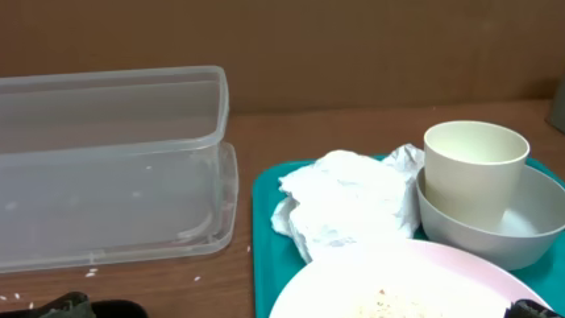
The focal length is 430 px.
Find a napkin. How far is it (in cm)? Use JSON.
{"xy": [348, 205], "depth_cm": 36.0}
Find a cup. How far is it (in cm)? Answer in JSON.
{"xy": [477, 151], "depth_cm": 35.5}
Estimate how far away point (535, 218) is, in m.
0.361
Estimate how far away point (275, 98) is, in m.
0.621
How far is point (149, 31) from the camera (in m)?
0.558
